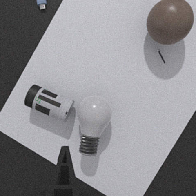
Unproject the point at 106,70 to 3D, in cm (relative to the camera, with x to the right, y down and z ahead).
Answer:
(1.2, -4.0, 28.8)

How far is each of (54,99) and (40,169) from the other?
0.381 feet

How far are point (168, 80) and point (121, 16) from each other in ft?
0.377

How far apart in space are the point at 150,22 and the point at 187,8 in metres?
0.042

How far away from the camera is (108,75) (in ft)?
0.946

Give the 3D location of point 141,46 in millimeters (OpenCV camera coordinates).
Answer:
(62, -74, 286)

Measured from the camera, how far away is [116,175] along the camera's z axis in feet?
0.955

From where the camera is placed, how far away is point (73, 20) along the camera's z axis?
288mm

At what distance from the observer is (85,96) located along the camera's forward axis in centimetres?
29.0

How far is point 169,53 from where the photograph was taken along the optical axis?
28.5 centimetres

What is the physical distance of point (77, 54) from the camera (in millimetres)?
289

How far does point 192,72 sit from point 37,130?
0.241 m

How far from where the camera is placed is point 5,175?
297mm

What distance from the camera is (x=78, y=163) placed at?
29.3 cm

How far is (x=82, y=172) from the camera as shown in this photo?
0.960ft

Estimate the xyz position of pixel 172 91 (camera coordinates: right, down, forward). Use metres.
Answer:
(0.107, -0.010, 0.286)
